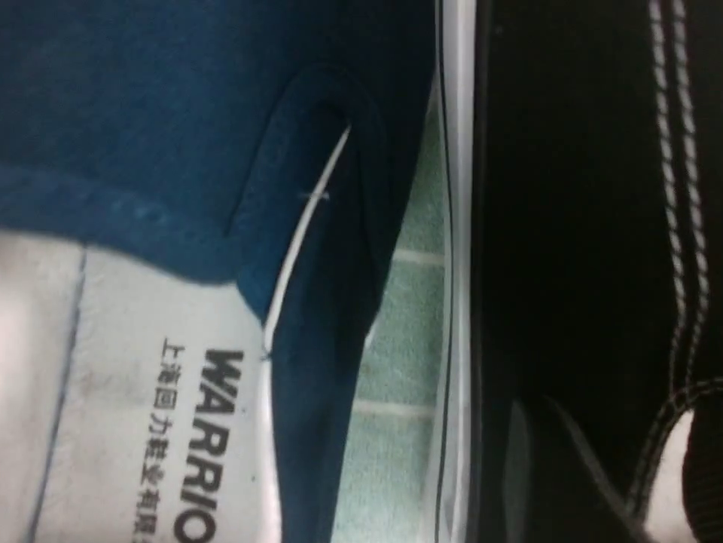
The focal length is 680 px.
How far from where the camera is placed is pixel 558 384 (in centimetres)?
12.8

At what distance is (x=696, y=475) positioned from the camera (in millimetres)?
109

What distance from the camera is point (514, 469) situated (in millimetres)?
107

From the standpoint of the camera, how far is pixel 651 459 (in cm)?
12.8

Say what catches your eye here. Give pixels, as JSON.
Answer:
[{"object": "sneaker", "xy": [578, 227]}]

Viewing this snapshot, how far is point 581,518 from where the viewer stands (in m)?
0.082
